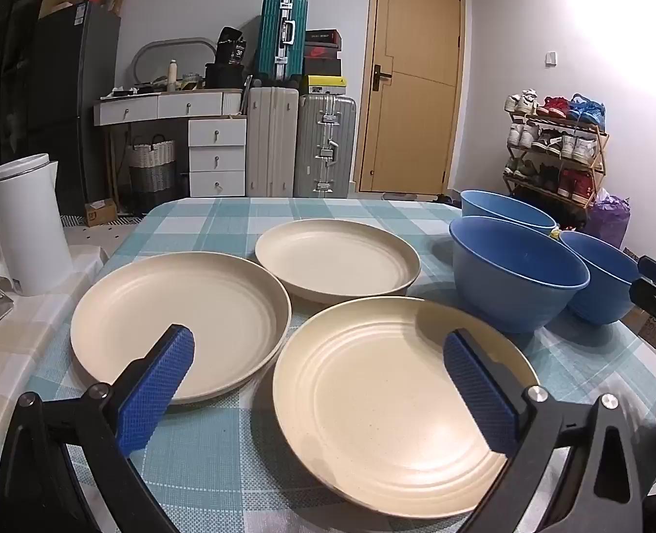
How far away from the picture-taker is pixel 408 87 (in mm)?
2362

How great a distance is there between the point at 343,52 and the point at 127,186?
215.4 cm

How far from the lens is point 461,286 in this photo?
0.32 meters

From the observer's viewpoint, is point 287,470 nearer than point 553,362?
Yes

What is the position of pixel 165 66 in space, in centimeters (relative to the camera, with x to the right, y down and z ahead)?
(-129.8, -157.3, 171.6)

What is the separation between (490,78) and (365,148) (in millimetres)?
1493

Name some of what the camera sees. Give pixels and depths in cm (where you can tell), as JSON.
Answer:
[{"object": "white kettle", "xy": [28, 227]}, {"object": "table", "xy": [209, 471], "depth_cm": 15.6}]

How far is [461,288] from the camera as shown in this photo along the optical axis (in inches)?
12.93

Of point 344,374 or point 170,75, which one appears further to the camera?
point 170,75

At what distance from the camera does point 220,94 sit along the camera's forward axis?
1.60 meters

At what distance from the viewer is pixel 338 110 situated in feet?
6.03

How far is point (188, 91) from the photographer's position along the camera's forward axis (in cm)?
151.7

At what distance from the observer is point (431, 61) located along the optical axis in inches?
88.74

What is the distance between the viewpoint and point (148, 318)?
0.889 feet

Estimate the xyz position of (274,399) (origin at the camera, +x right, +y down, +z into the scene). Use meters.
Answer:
(-0.035, 0.091, 0.187)

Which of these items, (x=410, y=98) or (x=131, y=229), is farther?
(x=410, y=98)

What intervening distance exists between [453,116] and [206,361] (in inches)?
124.59

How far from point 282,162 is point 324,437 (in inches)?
78.28
